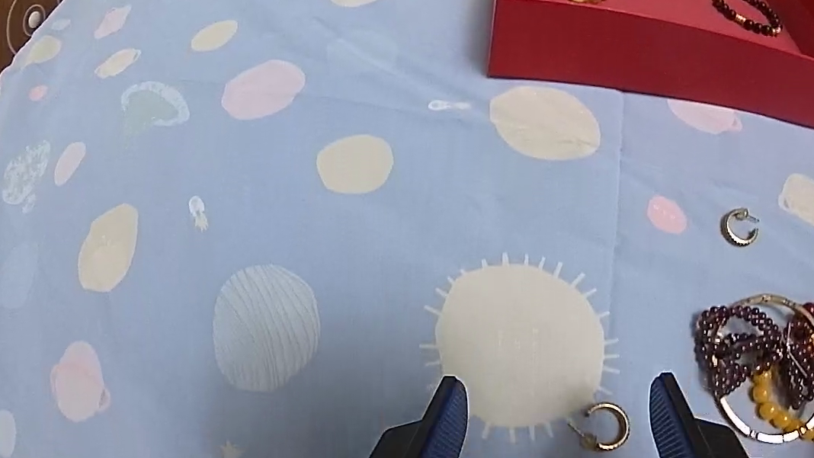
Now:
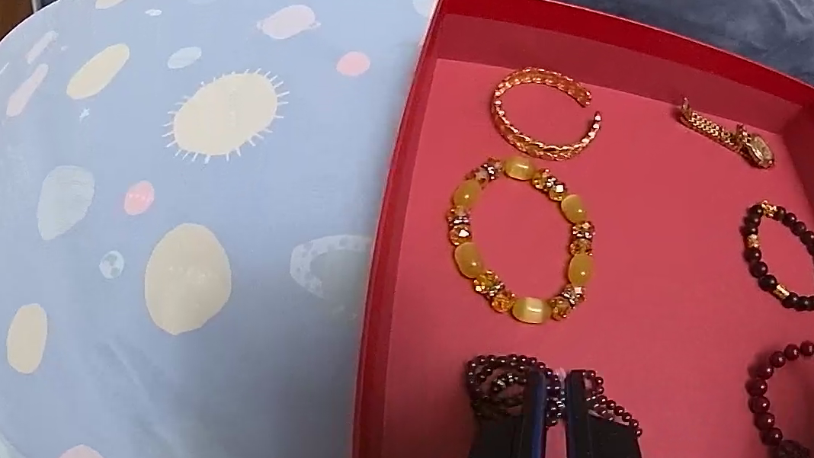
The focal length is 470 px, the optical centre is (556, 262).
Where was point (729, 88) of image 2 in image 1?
out of view
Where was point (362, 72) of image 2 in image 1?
out of view
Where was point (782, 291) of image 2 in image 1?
[740, 18]
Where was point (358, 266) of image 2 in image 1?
out of view
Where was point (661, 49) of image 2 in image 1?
out of view
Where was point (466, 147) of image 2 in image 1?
out of view
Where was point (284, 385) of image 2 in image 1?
[433, 17]
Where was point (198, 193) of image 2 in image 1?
out of view
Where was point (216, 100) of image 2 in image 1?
out of view
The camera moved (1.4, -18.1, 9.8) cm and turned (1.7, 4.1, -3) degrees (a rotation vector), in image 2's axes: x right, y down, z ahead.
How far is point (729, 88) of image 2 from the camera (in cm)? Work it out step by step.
In image 1: out of view, so can't triangulate
Depth by eye ≈ 25.6 cm
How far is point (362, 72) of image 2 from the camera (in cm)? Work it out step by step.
In image 1: out of view, so can't triangulate
Depth by eye ≈ 21.7 cm
